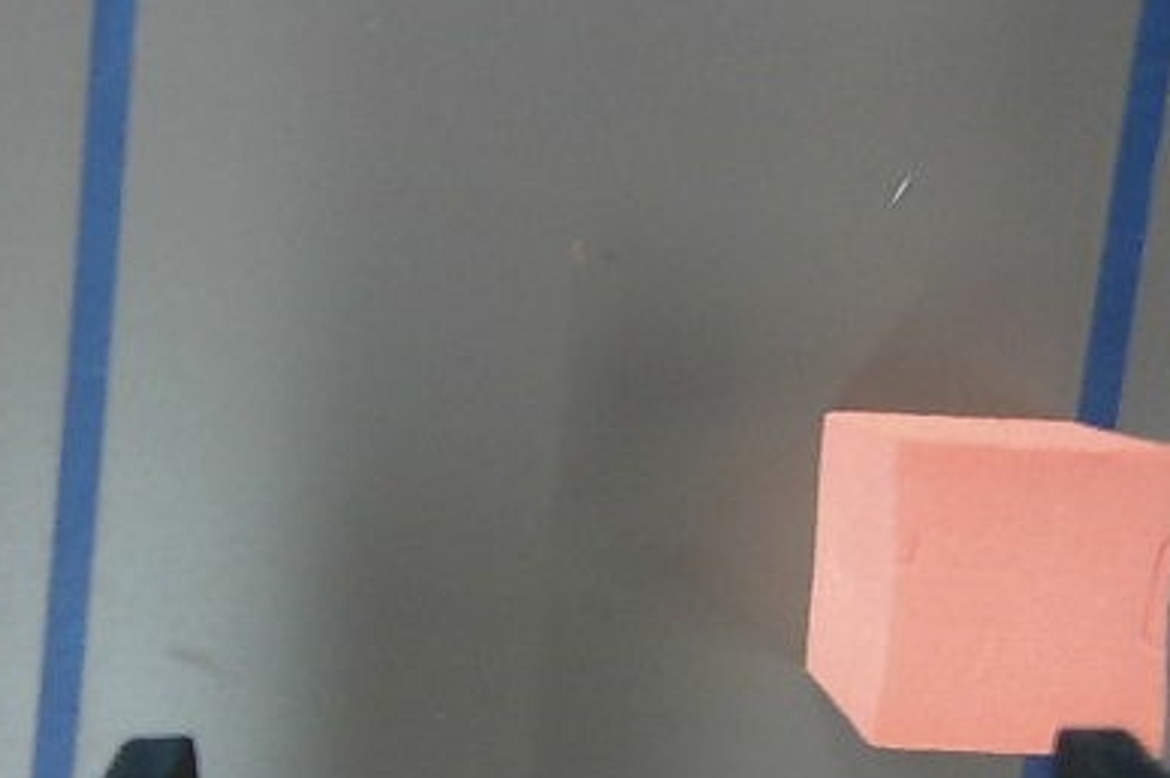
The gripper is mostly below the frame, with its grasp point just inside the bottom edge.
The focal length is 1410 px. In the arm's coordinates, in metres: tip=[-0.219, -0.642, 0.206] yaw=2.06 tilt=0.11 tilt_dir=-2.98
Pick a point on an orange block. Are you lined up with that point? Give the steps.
Orange block: at (993, 550)
Going straight down, the gripper lands at: (559, 510)
Offset right in the picture ≈ 0.084 m
Offset up in the picture ≈ 0.000 m
Picture right, in the arm's axes = (cos(yaw), sin(yaw)) = (cos(2.06), sin(2.06)) = (-0.470, 0.883)
Picture up, in the arm's axes = (-sin(yaw), cos(yaw)) = (-0.883, -0.470)
Move = offset right × picture right + offset up × picture up = 0.084 × (-0.470, 0.883) + 0.000 × (-0.883, -0.470) = (-0.039, 0.074) m
New position = tip + move = (-0.219, -0.642) + (-0.039, 0.074) = (-0.258, -0.568) m
Length of the move = √((-0.039)² + 0.074²) = 0.084 m
Lined up (within 0.02 m)? 0.084 ≥ 0.02, so no
